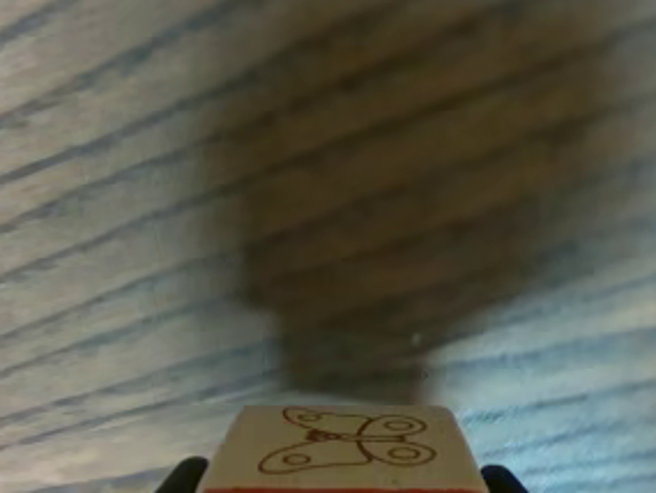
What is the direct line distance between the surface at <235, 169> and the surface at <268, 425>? The distance is about 38 millimeters.
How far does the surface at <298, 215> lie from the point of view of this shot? I'd estimate 112 millimeters.
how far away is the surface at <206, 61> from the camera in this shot It's roughly 106 millimeters from the lens.
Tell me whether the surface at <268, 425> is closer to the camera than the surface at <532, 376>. Yes
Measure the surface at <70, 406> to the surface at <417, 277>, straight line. They're about 64 millimeters apart.
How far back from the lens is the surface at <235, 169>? About 111 millimeters.
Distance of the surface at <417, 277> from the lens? 112 millimeters.
